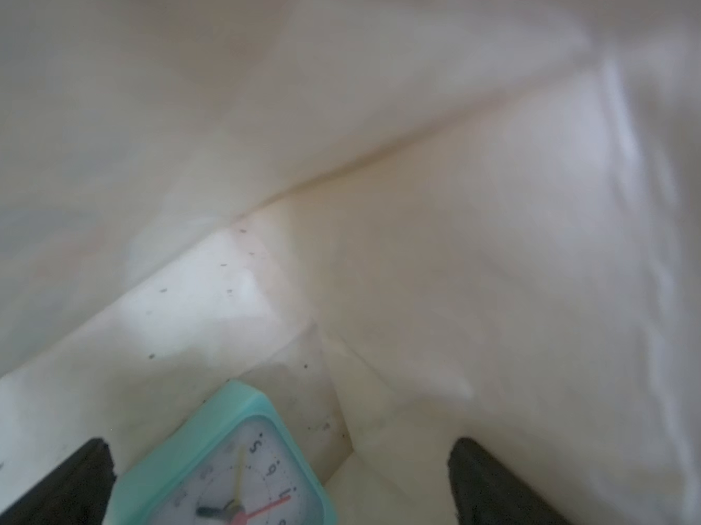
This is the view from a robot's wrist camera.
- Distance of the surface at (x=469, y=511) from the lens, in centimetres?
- About 9.5 cm.
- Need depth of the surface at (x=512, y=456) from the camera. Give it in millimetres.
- Around 108 mm.
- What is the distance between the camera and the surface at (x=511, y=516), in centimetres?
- 7.8 cm.
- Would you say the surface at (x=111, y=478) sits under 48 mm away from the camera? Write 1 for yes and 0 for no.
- 0
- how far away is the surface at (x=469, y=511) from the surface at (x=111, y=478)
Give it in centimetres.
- They're about 9.5 cm apart.
